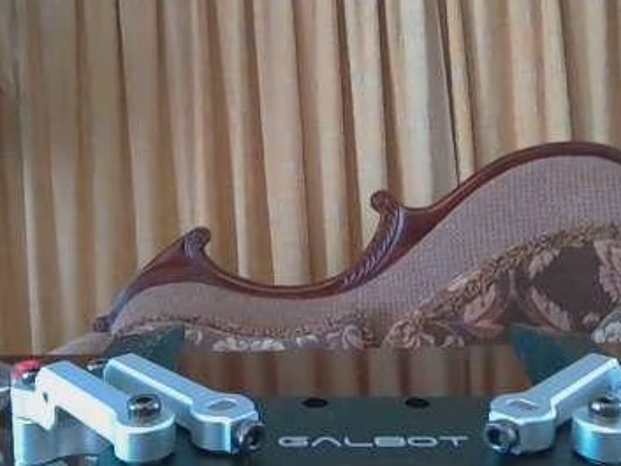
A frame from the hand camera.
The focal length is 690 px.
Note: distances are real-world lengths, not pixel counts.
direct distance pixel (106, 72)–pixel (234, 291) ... 115 cm
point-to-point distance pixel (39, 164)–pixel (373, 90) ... 135 cm
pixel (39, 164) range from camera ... 272 cm
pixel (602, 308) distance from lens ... 160 cm
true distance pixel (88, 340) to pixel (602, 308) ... 140 cm
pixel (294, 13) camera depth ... 253 cm
